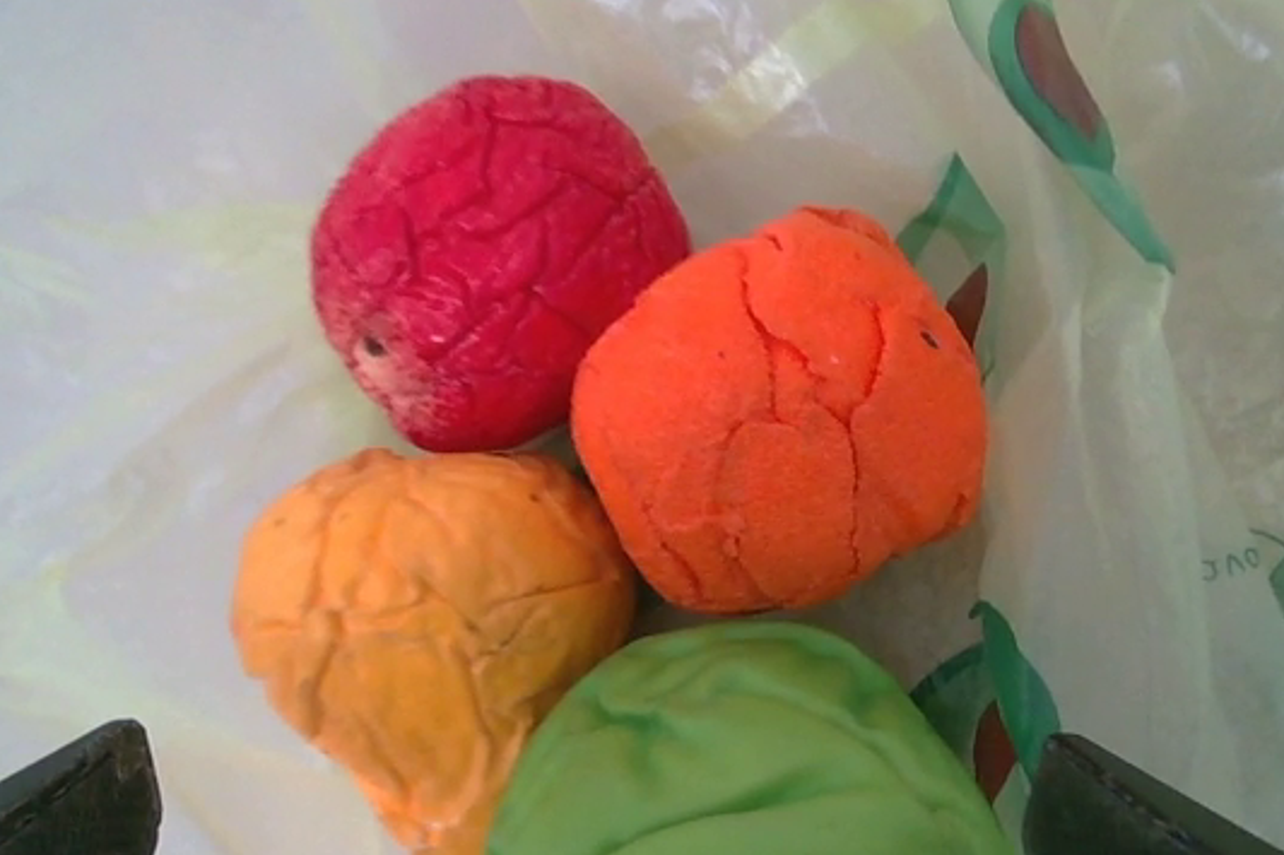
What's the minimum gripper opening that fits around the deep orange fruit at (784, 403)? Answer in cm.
5.5 centimeters.
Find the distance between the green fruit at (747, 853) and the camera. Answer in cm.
10.3 centimeters.
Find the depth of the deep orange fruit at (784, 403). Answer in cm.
12.4 centimeters.
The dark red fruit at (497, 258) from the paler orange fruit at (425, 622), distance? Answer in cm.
5.8 centimeters.
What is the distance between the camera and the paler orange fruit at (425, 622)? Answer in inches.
5.6 inches.
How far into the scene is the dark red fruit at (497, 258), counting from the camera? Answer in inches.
6.0 inches.
